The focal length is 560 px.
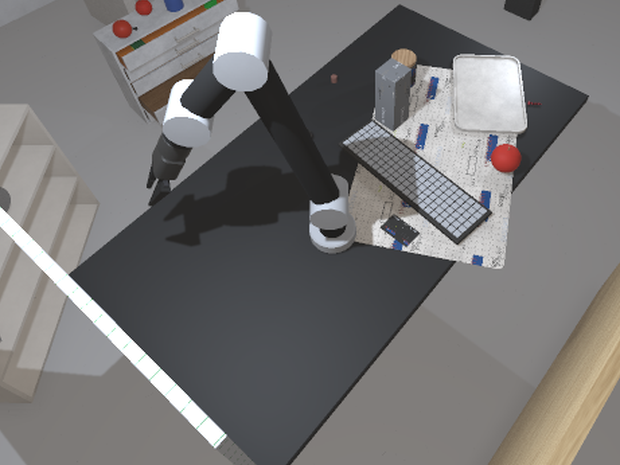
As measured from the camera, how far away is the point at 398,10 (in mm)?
1823

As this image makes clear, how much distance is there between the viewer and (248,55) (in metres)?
0.859

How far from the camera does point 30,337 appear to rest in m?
2.337

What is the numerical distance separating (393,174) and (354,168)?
110mm

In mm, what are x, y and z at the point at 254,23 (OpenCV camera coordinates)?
(-88, -337, 893)

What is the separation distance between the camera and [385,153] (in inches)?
58.98

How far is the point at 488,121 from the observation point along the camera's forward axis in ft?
5.039

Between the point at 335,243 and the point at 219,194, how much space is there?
0.357m

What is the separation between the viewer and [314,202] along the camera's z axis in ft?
4.069

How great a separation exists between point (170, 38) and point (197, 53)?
227 millimetres

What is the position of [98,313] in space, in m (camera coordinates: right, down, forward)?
(-0.305, 0.115, 0.868)

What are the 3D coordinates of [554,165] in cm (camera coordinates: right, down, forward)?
(113.7, -30.9, 251.6)

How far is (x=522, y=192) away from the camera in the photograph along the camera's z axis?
2.460 m

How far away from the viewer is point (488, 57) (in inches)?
65.35

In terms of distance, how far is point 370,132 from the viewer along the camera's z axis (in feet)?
5.048

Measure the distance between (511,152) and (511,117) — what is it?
195mm
